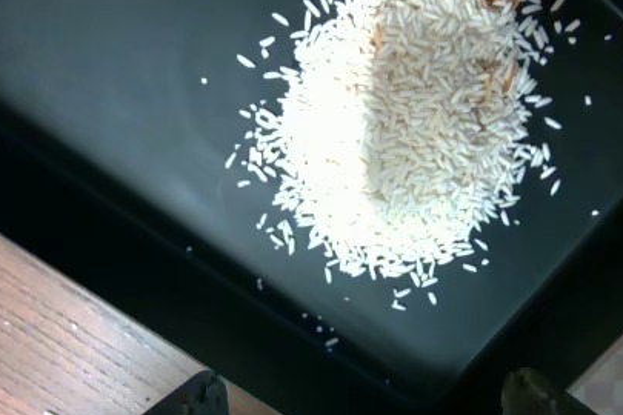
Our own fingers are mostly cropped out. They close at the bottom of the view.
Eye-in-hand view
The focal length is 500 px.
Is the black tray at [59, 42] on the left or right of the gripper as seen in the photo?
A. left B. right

A

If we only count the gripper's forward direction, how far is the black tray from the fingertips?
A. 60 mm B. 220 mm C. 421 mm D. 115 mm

D

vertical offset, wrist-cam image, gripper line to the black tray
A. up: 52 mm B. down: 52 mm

A

